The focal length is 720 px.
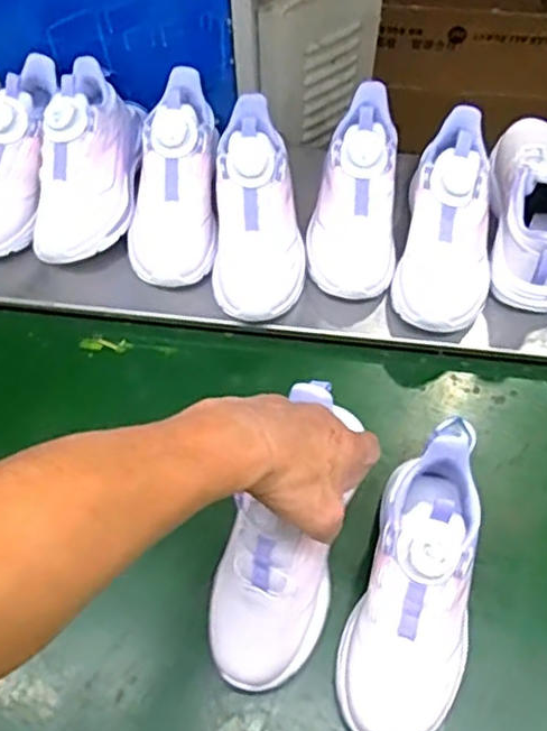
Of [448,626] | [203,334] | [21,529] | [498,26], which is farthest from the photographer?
[498,26]

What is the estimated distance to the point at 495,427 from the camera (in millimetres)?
665

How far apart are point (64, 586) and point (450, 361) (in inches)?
18.92

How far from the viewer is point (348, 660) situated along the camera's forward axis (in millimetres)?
536

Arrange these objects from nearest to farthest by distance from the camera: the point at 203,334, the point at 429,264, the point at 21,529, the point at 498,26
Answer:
1. the point at 21,529
2. the point at 429,264
3. the point at 203,334
4. the point at 498,26

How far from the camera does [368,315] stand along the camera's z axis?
27.59 inches

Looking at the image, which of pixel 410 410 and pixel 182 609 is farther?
pixel 410 410

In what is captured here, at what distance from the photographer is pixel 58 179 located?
26.67 inches

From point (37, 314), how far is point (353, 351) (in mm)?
320

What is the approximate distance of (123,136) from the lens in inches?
28.26

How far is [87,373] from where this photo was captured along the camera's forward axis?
0.699m

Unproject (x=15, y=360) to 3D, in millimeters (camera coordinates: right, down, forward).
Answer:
(-255, -5, 706)

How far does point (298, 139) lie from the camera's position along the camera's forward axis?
0.834m

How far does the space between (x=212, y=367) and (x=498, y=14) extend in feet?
3.352

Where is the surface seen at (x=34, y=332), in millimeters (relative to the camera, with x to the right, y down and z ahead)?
(-240, -33, 716)

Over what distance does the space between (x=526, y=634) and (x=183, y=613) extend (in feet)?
0.890

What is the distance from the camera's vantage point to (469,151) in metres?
0.640

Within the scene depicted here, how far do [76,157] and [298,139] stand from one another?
0.276 metres

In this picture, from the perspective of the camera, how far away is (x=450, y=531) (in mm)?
503

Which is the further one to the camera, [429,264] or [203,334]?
[203,334]

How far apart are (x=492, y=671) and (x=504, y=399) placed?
9.44 inches

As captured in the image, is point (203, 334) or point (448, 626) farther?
point (203, 334)

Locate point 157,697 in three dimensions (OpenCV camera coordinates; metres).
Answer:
(-0.089, 0.253, 0.559)
